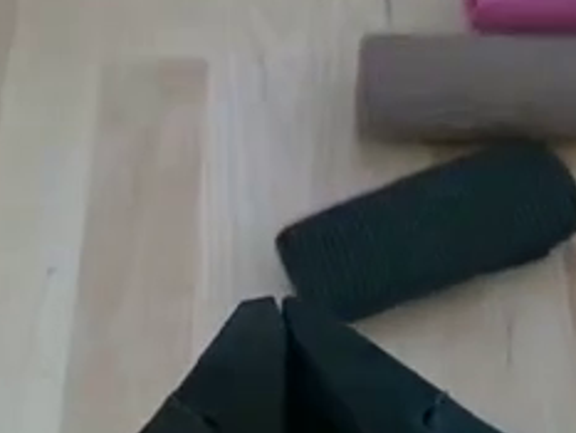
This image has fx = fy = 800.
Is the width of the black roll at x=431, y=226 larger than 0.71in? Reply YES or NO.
YES
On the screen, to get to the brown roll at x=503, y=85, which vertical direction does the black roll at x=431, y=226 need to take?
Up
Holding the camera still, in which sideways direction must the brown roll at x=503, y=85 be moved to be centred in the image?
Left
